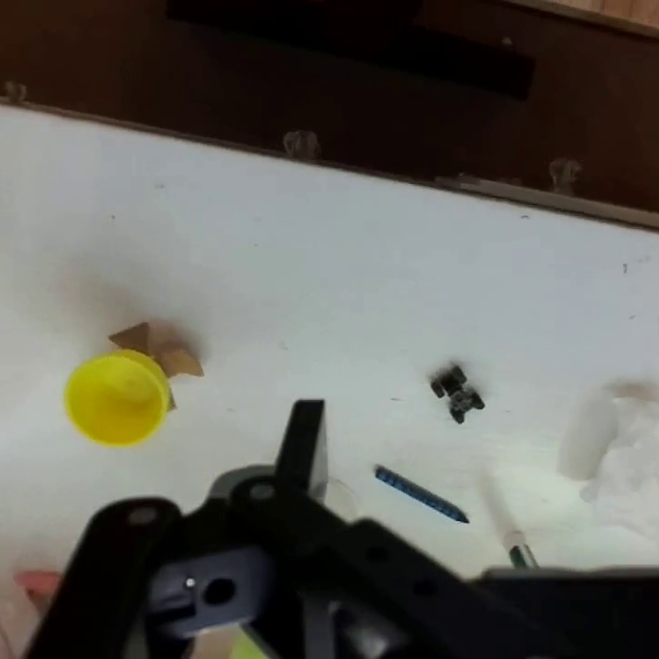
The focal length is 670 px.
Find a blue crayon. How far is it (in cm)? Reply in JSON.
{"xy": [421, 495], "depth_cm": 51.1}
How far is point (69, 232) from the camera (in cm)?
44.6
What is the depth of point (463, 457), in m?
0.510
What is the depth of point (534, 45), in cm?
124.8
